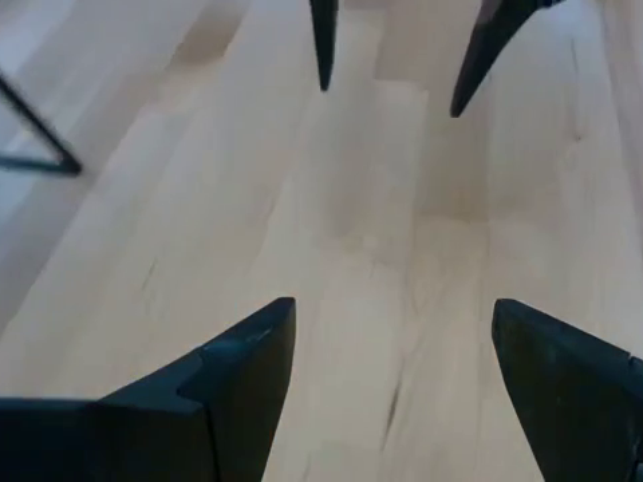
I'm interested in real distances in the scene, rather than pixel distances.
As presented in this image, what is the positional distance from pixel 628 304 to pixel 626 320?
0.036ft

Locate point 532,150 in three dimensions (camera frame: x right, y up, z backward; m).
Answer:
(0.151, 0.065, -0.303)

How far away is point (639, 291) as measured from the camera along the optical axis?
239 millimetres

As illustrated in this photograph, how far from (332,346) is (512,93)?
0.809ft

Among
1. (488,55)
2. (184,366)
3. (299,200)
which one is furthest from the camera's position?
(299,200)

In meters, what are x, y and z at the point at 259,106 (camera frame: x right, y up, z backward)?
(-0.050, 0.109, -0.355)

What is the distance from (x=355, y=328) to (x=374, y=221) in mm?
75

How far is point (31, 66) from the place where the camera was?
411 mm

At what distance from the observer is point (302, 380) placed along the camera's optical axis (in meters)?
0.234

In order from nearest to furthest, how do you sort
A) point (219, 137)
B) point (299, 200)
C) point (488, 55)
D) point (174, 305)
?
point (488, 55)
point (174, 305)
point (299, 200)
point (219, 137)

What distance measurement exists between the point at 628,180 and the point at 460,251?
5.21 inches

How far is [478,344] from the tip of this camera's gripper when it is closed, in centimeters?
14.8

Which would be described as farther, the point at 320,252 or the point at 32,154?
the point at 32,154

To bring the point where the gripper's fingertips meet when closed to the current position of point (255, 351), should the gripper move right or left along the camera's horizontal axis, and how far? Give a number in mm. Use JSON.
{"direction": "left", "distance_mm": 29}

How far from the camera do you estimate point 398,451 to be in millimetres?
211

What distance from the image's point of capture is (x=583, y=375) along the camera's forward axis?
70 millimetres

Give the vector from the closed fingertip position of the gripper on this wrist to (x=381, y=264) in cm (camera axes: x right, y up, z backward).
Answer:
(2.1, 0.6, -15.8)

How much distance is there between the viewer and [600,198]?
0.904ft

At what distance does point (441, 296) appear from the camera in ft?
0.823

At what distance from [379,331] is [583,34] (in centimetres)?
32.7

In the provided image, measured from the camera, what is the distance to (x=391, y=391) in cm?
22.6

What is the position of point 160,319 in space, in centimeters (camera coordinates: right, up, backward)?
(-9.6, -4.7, -26.3)

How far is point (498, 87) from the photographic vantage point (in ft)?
1.114

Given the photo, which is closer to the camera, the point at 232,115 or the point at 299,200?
the point at 299,200

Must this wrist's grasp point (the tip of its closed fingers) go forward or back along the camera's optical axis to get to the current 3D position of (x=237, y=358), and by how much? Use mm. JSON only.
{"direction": "back", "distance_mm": 33}

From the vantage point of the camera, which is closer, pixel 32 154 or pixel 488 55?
pixel 488 55

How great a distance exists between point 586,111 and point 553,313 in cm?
17.6
